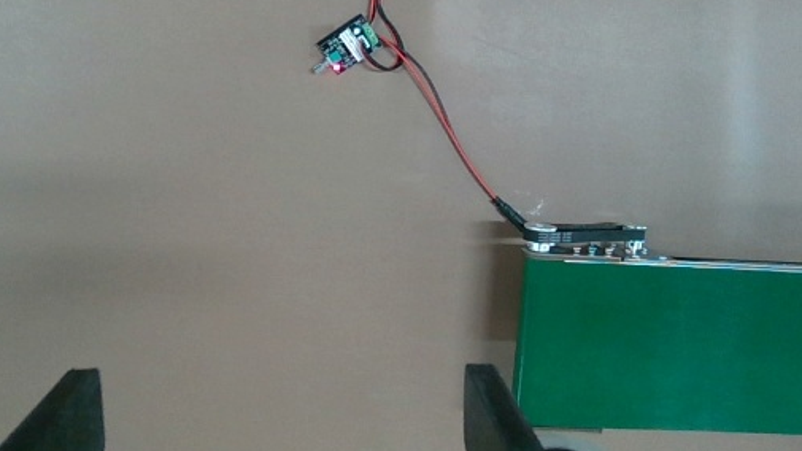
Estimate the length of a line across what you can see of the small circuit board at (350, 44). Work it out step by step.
True span ≈ 6.5 cm
Opposite edges: (312, 68), (373, 30)
Span in the image = √((373 − 312)² + (68 − 30)²) = 72 px
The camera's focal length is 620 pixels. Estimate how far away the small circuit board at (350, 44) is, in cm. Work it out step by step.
Distance = focal length × true span / span in the image = 620 × 6.5 / 72 = 56.0 cm
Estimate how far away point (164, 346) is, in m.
0.584
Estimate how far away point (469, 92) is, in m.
0.576
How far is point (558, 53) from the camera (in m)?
0.577
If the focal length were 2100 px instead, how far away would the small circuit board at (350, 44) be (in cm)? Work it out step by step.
Distance = focal length × true span / span in the image = 2100 × 6.5 / 72 = 189.6 cm
